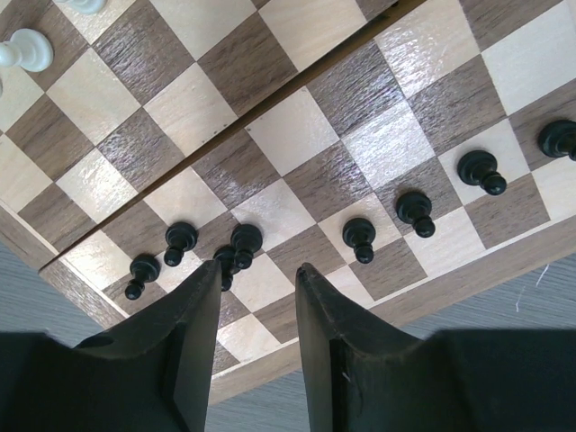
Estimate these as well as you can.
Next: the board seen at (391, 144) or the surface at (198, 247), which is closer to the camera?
The closer one is the board seen at (391, 144).
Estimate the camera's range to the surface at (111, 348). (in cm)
Its depth is about 6.4cm.
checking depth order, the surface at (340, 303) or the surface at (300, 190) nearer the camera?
It's the surface at (340, 303).
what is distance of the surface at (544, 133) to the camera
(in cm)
Maybe 16.6cm.
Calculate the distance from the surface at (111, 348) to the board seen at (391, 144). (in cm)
Roughly 14.0cm.
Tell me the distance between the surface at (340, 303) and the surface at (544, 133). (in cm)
Best guess: 12.7cm.
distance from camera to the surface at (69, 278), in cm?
20.7cm from the camera.
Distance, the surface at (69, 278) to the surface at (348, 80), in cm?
My estimate is 17.6cm.
